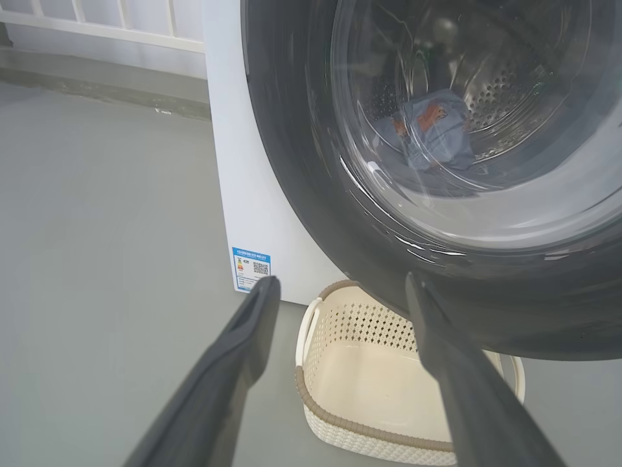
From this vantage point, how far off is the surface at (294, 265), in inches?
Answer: 20.2 in
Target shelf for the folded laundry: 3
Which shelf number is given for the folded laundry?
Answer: The folded laundry should go on shelf 3.
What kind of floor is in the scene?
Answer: It is a plain, smooth grey-green floor.
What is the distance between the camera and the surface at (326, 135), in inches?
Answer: 14.0 in
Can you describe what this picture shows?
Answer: A two-fingered gripper reaches toward a cream basket on the floor in front of a white washing machine with a round, dark-rimmed door and some blue-grey fabric inside.
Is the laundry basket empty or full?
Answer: The part of the basket that can be seen looks empty.
